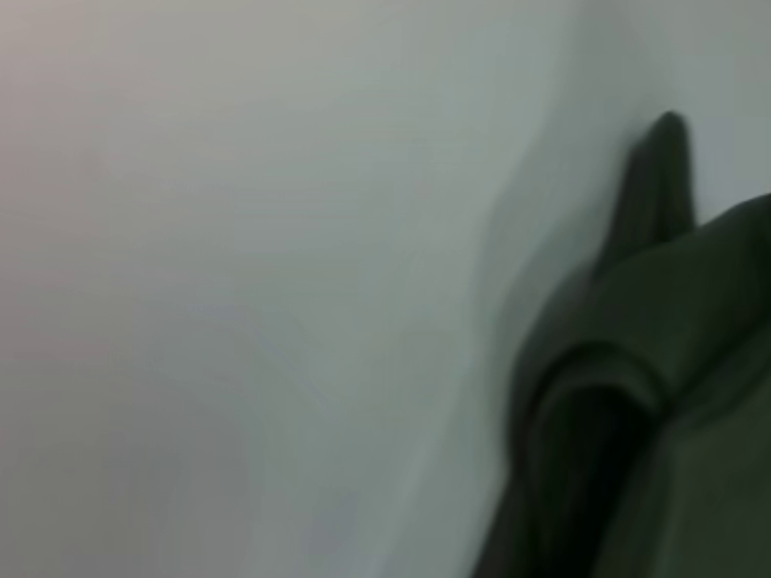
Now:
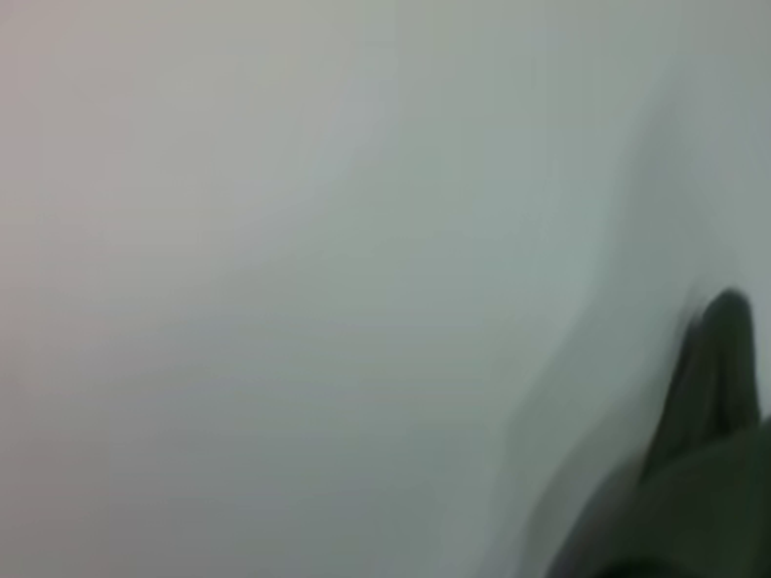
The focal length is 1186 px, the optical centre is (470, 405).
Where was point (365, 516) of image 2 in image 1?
[368, 296]
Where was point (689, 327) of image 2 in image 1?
[633, 146]
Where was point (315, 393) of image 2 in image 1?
[324, 188]
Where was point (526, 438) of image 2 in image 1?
[495, 238]
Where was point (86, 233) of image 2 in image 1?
[144, 43]
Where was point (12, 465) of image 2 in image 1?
[104, 232]
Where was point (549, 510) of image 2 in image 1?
[516, 303]
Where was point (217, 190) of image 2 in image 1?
[240, 8]
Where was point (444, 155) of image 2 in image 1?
out of view
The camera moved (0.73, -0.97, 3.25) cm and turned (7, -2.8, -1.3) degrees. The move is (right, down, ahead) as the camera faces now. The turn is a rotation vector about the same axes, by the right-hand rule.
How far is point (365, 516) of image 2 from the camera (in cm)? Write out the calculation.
Match in image 1: (368, 296)
Lens distortion: small
With the camera's turn undone = (368, 296) rotated by (-7, 2.8, 1.3) degrees = (427, 440)
Disparity in y = 440 − 516 = -76 px
Pixels from centre = 440 − 405 = 35 px
Depth = (focal length × move down − pixels from centre × move ahead) ÷ disparity = (1186 × (-0.97) − 35 × 3.25) ÷ (-76) = (-1150.42 − 113.75) ÷ (-76) = -1264.17 ÷ (-76) = 16.6 cm
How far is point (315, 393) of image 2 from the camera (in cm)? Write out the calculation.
Match in image 1: (324, 188)
Lens distortion: small
With the camera's turn undone = (324, 188) rotated by (-7, 2.8, 1.3) degrees = (388, 333)
Disparity in x = 388 − 315 = 73 px
Pixels from centre = 388 − 470 = -82 px
Depth = (focal length × move right − pixels from centre × move ahead) ÷ disparity = (1186 × 0.73 − (-82) × 3.25) ÷ 73 = (865.78 − (-266.5)) ÷ 73 = 1132.28 ÷ 73 = 15.5 cm
